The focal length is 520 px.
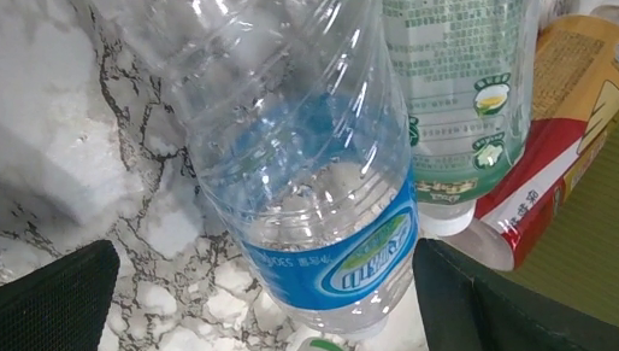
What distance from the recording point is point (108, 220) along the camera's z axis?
6.22 inches

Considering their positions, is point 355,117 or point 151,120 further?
point 151,120

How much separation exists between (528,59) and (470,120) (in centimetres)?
2.7

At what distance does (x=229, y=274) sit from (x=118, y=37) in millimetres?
115

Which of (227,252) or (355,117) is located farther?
(227,252)

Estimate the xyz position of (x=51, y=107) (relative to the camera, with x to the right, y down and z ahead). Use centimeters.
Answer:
(-6.5, -1.7, 12.8)

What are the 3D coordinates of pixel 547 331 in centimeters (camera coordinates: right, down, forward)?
(3.7, 2.4, 8.2)

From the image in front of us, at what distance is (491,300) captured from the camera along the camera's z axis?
98mm

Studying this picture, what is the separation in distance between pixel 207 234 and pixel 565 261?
0.25 meters

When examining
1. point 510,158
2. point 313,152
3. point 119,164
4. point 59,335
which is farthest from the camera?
point 510,158

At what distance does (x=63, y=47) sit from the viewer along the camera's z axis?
0.12 metres

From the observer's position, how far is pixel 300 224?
0.462 ft

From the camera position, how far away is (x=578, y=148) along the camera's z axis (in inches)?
10.78

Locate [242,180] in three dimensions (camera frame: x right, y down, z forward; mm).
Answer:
(-17, 1, 133)

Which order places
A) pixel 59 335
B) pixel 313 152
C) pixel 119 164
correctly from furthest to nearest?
pixel 119 164 > pixel 313 152 > pixel 59 335

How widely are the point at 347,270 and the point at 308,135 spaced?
5.2cm

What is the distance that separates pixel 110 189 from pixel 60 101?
33 mm

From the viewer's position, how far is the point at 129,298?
0.18m

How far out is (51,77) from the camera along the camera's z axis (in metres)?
0.12

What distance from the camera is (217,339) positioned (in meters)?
0.23

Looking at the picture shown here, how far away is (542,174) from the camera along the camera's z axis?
265 millimetres

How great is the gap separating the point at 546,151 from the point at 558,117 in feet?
0.07

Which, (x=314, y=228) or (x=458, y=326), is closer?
(x=458, y=326)
